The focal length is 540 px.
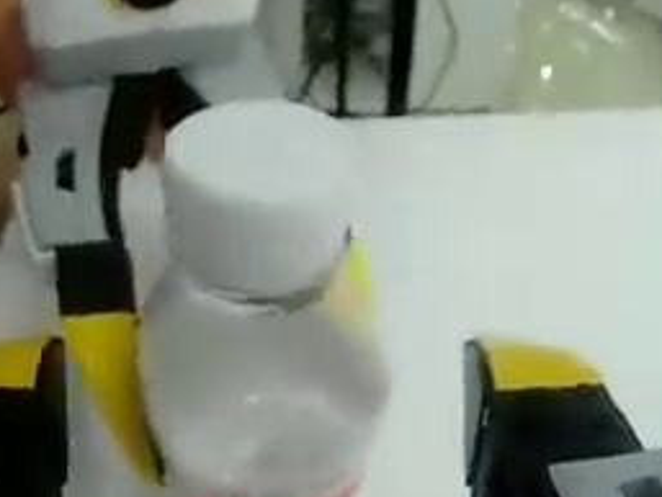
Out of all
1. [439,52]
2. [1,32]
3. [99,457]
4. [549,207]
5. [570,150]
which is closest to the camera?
[1,32]

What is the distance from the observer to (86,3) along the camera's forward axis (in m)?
0.13

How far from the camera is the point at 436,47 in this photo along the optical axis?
1.82 m

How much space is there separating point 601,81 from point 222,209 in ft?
9.43

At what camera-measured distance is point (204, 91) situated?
6.89 inches

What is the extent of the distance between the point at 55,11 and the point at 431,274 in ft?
0.81

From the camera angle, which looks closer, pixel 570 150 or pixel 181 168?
pixel 181 168

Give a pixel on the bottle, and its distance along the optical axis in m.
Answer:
[256,361], 0.104 m

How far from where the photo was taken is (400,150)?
0.42 metres

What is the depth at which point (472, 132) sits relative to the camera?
0.45 m

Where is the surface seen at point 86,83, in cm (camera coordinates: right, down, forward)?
(-8.1, -5.2, 16.2)

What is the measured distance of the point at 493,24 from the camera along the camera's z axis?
1.81 metres

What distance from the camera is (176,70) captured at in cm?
17.4

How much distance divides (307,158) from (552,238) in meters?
0.29

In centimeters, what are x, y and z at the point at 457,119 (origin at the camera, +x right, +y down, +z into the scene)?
(11.2, -10.9, 46.4)

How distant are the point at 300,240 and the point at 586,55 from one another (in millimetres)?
3205

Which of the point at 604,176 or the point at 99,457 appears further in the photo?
the point at 604,176

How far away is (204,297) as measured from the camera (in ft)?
0.33
